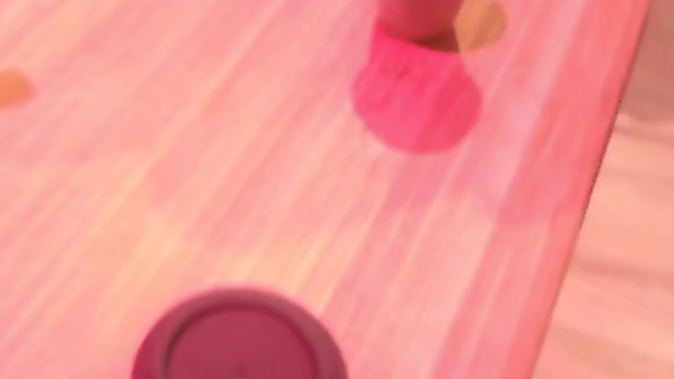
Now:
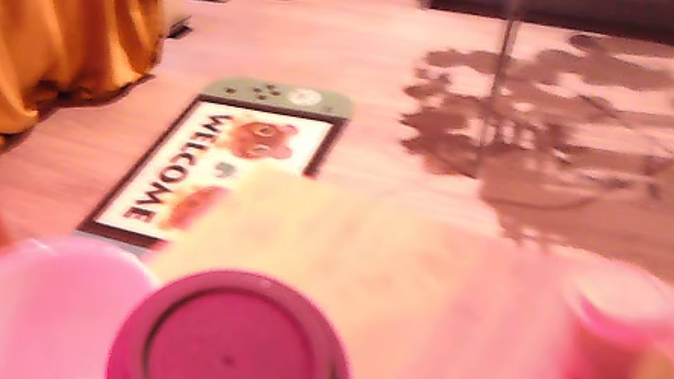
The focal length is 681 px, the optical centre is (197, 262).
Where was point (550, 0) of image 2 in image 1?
out of view
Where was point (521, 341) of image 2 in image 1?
out of view
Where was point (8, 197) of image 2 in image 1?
out of view
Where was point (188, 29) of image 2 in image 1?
out of view
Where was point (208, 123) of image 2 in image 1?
out of view
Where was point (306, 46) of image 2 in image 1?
out of view
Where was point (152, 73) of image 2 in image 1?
out of view
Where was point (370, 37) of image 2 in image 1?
out of view
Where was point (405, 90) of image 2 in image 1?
out of view
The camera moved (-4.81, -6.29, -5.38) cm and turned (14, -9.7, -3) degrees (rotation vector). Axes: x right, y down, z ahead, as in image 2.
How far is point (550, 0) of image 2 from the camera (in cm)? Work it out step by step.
In image 1: out of view, so can't triangulate
Estimated depth: about 211.2 cm
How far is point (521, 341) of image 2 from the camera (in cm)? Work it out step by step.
In image 1: out of view, so can't triangulate
Estimated depth: about 29.0 cm
